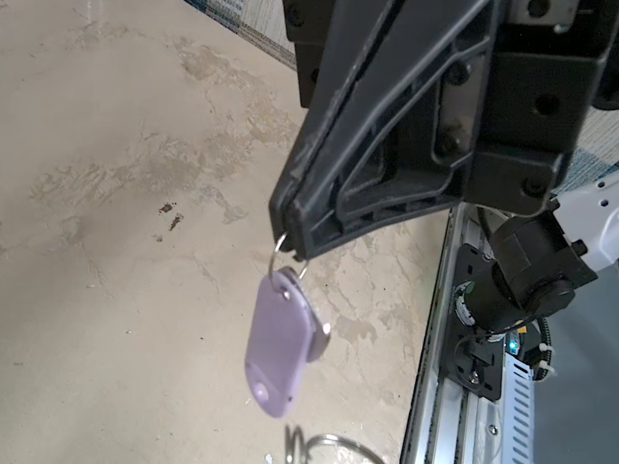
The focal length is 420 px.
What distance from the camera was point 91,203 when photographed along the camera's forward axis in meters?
0.397

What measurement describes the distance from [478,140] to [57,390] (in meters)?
0.318

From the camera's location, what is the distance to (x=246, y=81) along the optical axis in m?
0.605

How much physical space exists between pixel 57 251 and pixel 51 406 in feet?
0.422

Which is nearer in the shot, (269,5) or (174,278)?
(174,278)

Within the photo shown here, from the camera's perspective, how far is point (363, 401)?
385mm

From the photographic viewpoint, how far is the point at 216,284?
1.302ft

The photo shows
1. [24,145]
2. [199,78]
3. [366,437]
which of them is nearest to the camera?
[366,437]

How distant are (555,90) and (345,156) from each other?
0.074 m

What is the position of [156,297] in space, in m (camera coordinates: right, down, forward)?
(-0.139, 0.056, 0.366)

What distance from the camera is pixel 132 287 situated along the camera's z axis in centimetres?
36.3

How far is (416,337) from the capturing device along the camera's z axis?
45.3 cm

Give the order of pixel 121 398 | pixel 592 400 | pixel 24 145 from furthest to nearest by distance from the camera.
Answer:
pixel 592 400 → pixel 24 145 → pixel 121 398

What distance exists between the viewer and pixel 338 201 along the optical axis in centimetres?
10.2

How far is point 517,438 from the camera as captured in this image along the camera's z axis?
0.423m

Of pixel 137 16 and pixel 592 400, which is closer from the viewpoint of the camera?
pixel 592 400

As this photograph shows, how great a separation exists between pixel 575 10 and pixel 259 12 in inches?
25.76

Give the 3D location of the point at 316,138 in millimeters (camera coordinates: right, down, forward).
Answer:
(1, -20, 101)

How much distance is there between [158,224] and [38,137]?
0.494ft

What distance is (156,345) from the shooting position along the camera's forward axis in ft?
1.120

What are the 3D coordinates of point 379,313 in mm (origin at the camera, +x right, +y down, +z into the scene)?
(75, 85, 452)

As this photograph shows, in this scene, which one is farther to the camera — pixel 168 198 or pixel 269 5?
pixel 269 5

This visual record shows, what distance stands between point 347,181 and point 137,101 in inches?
18.72
